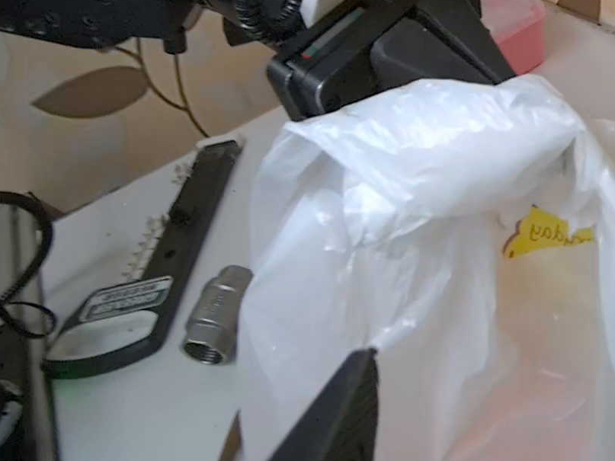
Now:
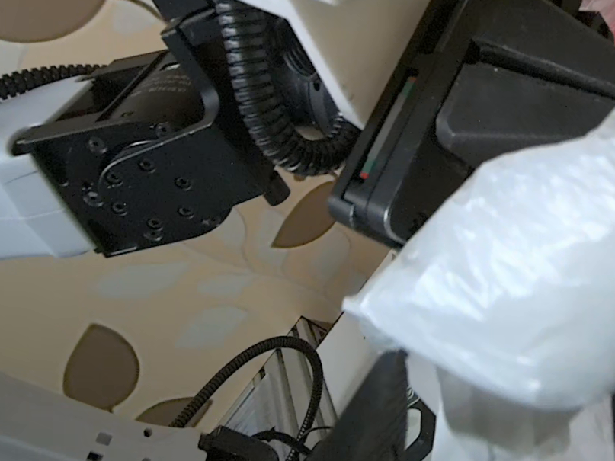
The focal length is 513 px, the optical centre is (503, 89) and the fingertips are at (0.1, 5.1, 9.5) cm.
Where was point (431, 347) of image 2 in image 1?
[353, 162]
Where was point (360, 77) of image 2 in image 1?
out of view
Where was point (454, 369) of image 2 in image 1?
[366, 178]
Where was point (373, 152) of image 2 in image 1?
[317, 43]
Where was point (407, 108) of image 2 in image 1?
[353, 26]
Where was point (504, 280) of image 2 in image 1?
[417, 138]
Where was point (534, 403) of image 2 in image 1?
[402, 208]
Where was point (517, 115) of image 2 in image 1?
[429, 62]
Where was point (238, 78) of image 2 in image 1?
out of view
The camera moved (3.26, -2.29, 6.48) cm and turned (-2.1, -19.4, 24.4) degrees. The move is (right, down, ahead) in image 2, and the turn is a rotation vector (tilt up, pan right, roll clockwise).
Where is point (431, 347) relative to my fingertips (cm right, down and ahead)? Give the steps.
Same point in image 1: (353, 162)
Lens distortion: small
With the camera's turn undone = (353, 162) rotated by (2.1, 19.4, -24.4) degrees = (564, 159)
Parallax in y = 159 - 347 = -188 px
Pixels from centre = 159 - 89 = 70 px
Depth = (focal length · move down - pixels from centre · move ahead) / parallax = (513 · (-2.29) - 70 · 6.48) / (-188) = (-1174.77 - 453.6) / (-188) = -1628.37 / (-188) = 8.7 cm
Right of the camera ≈ -1.2 cm
Down from the camera ≈ 4.1 cm
Offset = (right, down, depth) - fingertips = (-1.2, 4.1, 8.7) - (0.1, 5.1, 9.5) = (-1.3, -1.0, -0.8) cm
Between the fingers? maybe
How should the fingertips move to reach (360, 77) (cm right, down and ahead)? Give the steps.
Same point in image 1: out of view, so can't triangulate
Estimated depth ≈ 13.2 cm
Right of the camera = (x - centre x) · depth / focal length = (360 - 503) · 13.2 / 513 = -3.7 cm
Down from the camera = (y - centre y) · depth / focal length = (77 - 89) · 13.2 / 513 = -0.3 cm
Offset = (right, down, depth) - fingertips = (-3.7, -0.3, 13.2) - (0.1, 5.1, 9.5) = (-3.8, -5.4, 3.7) cm
Between the fingers? no
